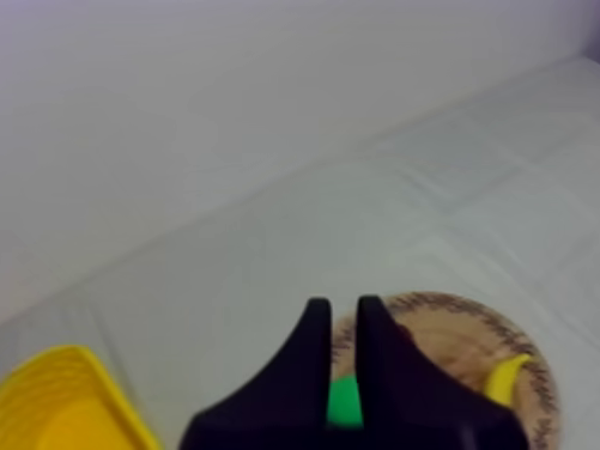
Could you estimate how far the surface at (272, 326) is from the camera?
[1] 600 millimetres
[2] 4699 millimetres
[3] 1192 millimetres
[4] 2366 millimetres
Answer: [1] 600 millimetres
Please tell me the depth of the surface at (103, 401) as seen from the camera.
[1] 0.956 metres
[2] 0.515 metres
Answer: [2] 0.515 metres
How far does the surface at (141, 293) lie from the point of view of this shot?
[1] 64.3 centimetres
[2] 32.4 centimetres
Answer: [1] 64.3 centimetres
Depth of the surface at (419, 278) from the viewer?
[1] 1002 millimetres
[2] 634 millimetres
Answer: [2] 634 millimetres
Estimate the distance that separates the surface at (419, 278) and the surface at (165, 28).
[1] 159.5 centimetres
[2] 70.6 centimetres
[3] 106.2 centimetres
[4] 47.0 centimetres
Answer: [4] 47.0 centimetres
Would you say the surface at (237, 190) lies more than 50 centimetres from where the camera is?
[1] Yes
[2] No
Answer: [1] Yes
